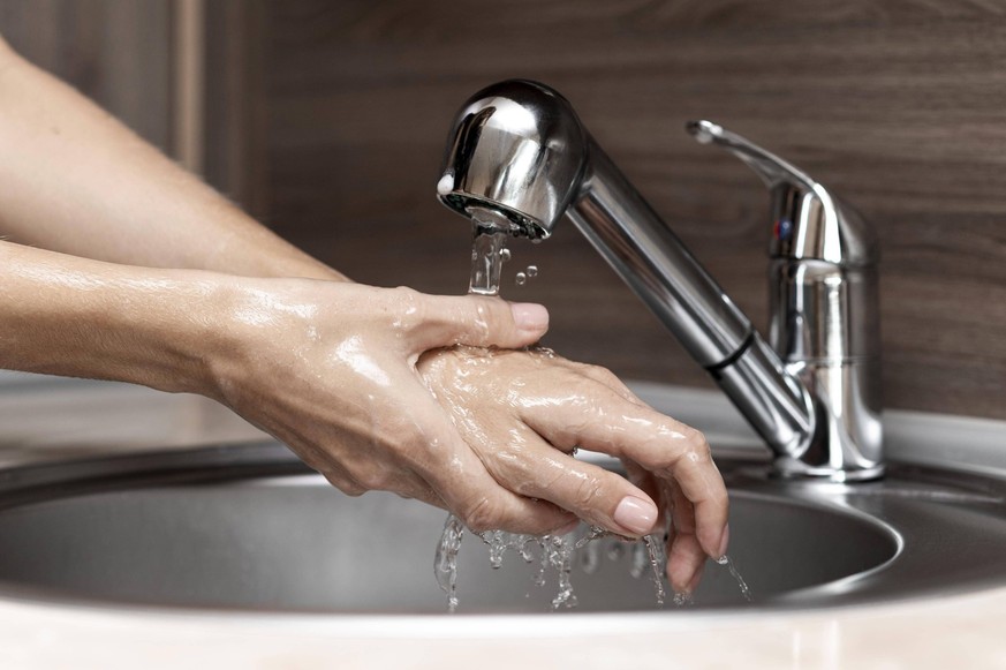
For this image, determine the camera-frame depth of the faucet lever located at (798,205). 0.939 meters.
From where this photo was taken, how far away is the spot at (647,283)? 0.932 meters.
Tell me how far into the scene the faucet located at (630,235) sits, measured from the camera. 0.914 meters.
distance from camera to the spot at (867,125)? 1.033 meters.
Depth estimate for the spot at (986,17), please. 0.982 meters.
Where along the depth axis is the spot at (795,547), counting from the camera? 0.941 meters.
